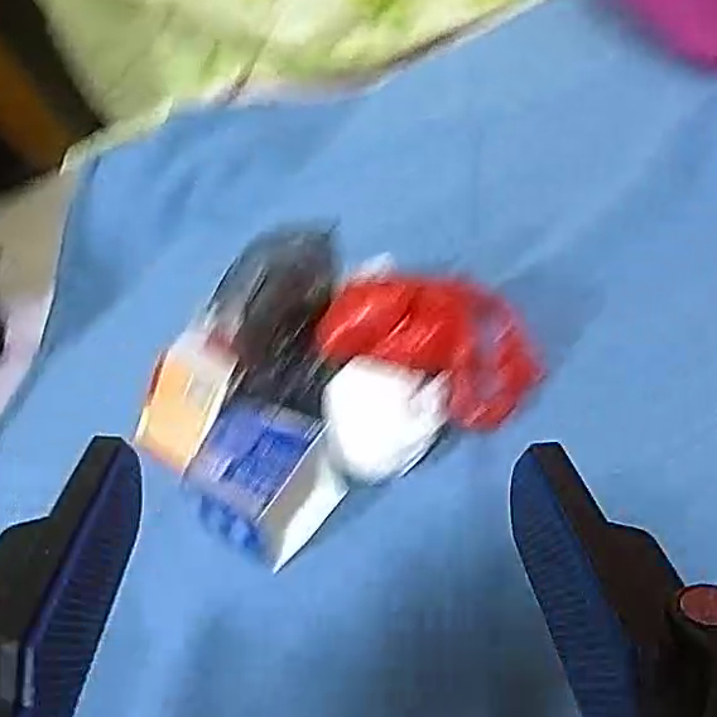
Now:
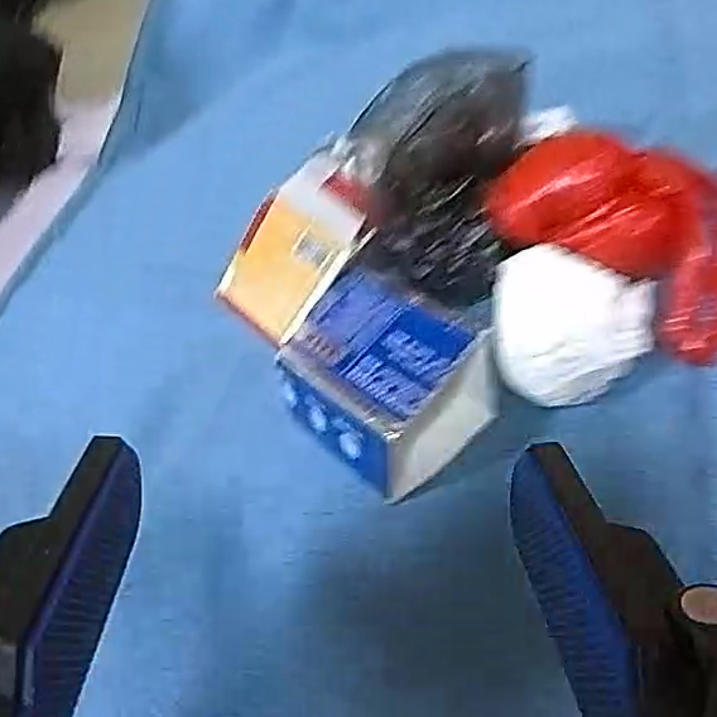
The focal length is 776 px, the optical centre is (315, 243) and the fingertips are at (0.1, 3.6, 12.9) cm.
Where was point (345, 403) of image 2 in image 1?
[234, 501]
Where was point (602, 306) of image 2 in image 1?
[404, 399]
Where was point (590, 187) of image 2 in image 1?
[383, 314]
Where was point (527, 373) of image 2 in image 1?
[356, 457]
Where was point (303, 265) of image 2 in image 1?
[195, 404]
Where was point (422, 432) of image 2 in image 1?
[291, 515]
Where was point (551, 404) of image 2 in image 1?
[377, 479]
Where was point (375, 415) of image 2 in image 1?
[255, 508]
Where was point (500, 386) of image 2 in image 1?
[339, 472]
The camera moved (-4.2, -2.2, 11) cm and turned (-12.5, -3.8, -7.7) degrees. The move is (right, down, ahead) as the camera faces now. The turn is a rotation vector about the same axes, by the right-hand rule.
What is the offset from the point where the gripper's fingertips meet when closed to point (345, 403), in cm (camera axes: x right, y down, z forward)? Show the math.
Same point in image 1: (234, 501)
Lens distortion: too large to triangulate
Depth by eye ≈ 29.6 cm
Right of the camera = (x - centre x) * depth / focal length = (345 - 315) * 29.6 / 776 = 1.1 cm
Down from the camera = (y - centre y) * depth / focal length = (403 - 243) * 29.6 / 776 = 6.1 cm
From the fingertips = (right, down, depth) - fingertips = (1.1, 6.1, 29.6) - (0.1, 3.6, 12.9) = (1.0, 2.5, 16.7) cm
If I closed now, would that point be between the fingertips? no
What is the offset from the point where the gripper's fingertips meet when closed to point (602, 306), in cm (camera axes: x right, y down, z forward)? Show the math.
Same point in image 1: (404, 399)
Lens distortion: too large to triangulate
Depth by eye ≈ 26.4 cm
Right of the camera ≈ 10.3 cm
Down from the camera ≈ 2.2 cm
From the fingertips = (right, down, depth) - fingertips = (10.3, 2.2, 26.4) - (0.1, 3.6, 12.9) = (10.2, -1.4, 13.5) cm
If I closed now, would that point be between the fingertips? no
